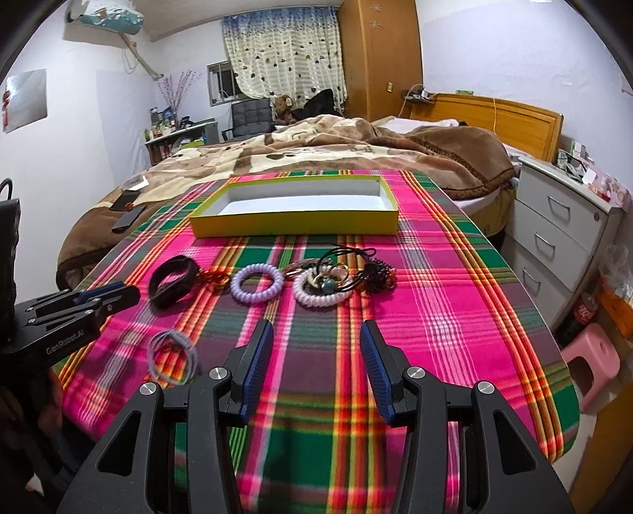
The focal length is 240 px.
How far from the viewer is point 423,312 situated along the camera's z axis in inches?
7.55

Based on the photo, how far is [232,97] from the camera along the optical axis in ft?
7.198

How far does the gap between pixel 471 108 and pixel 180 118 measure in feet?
9.361

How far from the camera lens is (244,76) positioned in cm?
200.5

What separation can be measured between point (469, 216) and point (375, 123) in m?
1.490

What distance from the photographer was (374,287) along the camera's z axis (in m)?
0.214

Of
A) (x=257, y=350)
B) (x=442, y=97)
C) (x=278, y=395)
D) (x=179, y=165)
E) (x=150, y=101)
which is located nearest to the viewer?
(x=257, y=350)

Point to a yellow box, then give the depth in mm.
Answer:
[292,225], 299 mm

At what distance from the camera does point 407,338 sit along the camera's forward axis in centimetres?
17.2

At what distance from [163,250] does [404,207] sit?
37.3 cm

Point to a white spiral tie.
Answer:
(316, 294)

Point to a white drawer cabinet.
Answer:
(554, 237)

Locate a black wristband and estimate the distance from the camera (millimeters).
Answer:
(170, 286), 205 millimeters

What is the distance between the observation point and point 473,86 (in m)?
1.028

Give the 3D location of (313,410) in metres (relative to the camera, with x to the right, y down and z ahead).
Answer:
(-0.001, 0.090, 0.132)

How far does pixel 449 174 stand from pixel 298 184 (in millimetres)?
591

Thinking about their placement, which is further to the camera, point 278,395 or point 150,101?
point 150,101

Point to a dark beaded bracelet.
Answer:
[379,273]

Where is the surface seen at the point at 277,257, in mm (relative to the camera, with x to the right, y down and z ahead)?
(-42, -9, 273)

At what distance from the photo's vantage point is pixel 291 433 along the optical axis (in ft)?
0.394

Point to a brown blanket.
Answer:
(316, 150)

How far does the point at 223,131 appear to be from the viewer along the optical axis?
2.258 meters

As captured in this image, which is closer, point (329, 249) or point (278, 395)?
point (278, 395)
